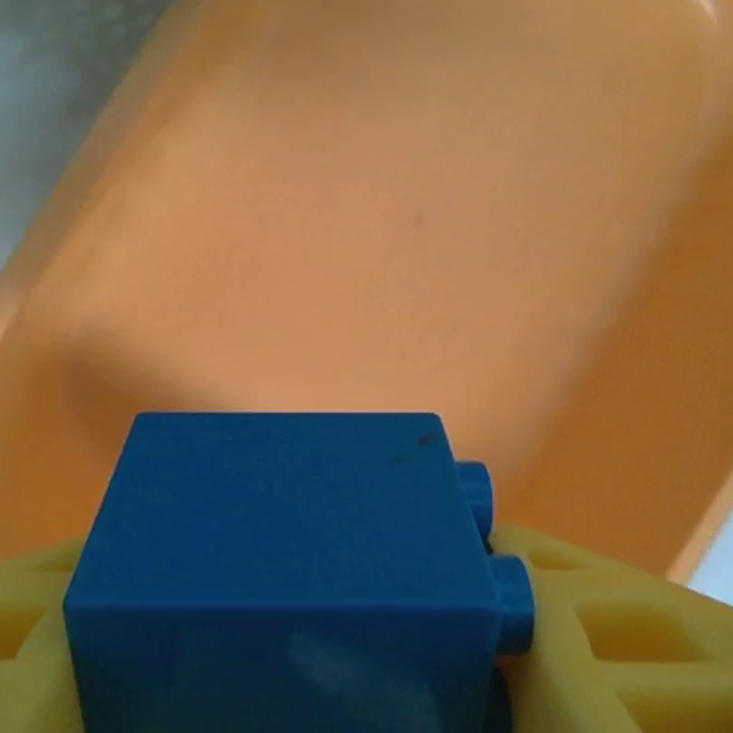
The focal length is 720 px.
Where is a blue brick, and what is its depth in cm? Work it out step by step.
Position in the image: (285, 561)
Edges: (75, 572), (493, 572)
Size in pixels = 493 - 75 = 418 px
Actual size ≈ 3.7 cm
Depth = focal length * actual size / size in pixels = 720 * 3.7 / 418 = 6.4 cm
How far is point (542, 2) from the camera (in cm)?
20.5
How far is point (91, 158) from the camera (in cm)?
12.8
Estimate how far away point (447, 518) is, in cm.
7.0
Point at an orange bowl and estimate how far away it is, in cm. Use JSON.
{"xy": [458, 190], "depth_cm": 20.7}
